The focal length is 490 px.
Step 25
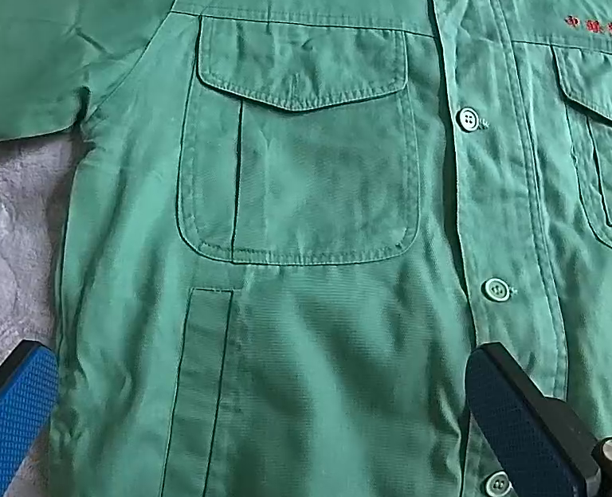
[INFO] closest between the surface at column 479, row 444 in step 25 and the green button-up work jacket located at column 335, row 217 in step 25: surface at column 479, row 444 in step 25
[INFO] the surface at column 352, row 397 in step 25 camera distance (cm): 27
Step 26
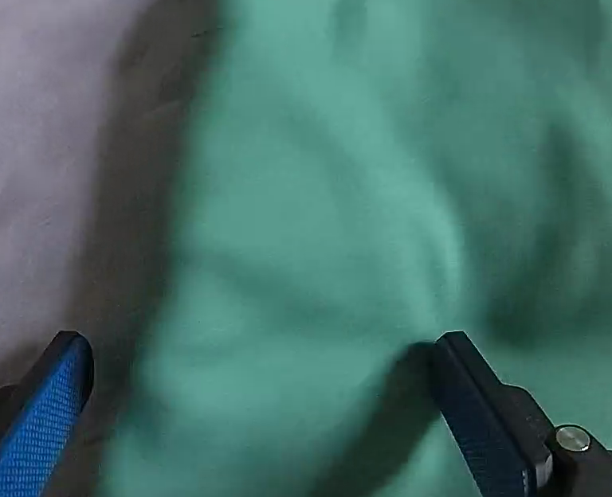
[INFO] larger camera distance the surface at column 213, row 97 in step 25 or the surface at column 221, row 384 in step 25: surface at column 213, row 97 in step 25
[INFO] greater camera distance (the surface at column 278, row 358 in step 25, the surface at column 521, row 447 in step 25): surface at column 278, row 358 in step 25
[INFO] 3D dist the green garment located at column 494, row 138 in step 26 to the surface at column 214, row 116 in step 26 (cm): 7
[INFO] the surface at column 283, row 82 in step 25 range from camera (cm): 33
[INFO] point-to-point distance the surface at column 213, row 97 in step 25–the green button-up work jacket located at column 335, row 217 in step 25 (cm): 12
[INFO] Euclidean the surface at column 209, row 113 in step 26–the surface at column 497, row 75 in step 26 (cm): 8
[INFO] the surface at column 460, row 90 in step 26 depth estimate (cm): 13
